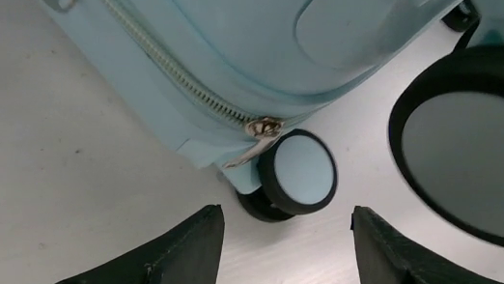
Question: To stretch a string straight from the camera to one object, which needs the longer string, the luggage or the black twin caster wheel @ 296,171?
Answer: the black twin caster wheel

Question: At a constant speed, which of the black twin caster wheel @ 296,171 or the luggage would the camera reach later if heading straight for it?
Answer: the black twin caster wheel

